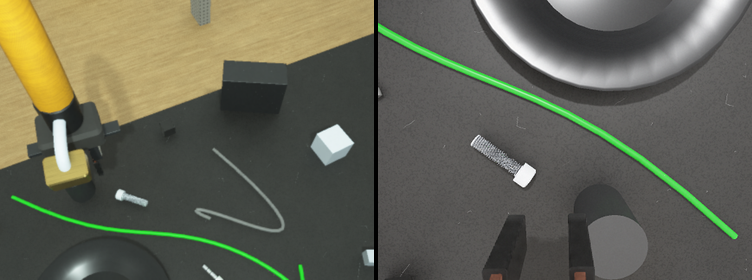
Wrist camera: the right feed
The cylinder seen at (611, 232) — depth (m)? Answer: 0.186
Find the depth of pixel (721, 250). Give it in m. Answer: 0.263
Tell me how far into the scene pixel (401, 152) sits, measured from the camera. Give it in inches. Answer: 9.5
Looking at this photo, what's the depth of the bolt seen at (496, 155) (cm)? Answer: 23.1
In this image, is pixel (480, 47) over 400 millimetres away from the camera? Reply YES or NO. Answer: NO.
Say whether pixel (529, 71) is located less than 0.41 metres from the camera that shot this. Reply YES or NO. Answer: YES.
